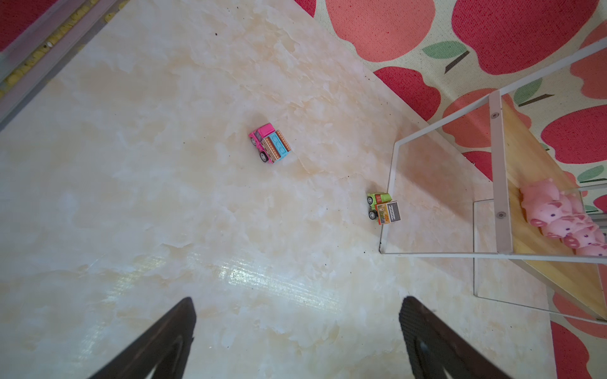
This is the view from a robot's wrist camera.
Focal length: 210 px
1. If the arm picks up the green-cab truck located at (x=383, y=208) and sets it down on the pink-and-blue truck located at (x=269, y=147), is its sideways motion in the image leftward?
yes
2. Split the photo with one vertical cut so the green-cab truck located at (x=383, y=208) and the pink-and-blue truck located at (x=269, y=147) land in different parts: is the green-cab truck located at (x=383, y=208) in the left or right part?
right
